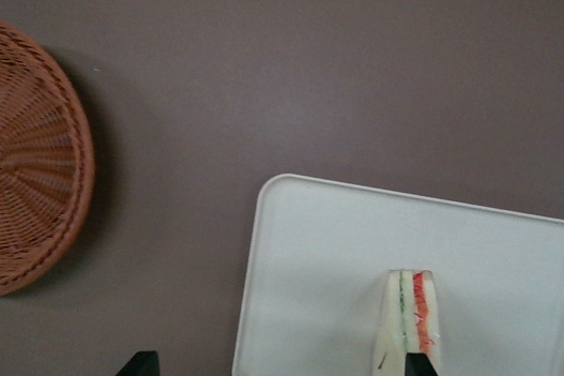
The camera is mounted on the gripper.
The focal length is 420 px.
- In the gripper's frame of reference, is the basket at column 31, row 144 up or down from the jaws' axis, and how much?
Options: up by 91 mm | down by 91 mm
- up by 91 mm
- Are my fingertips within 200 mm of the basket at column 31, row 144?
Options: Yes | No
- No
